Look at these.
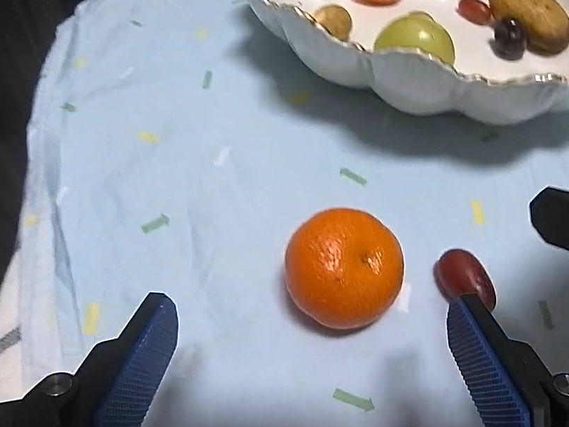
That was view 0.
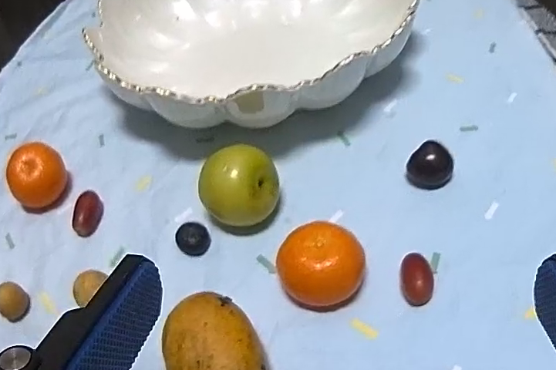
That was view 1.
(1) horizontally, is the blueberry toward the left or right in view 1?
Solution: left
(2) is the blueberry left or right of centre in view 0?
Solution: right
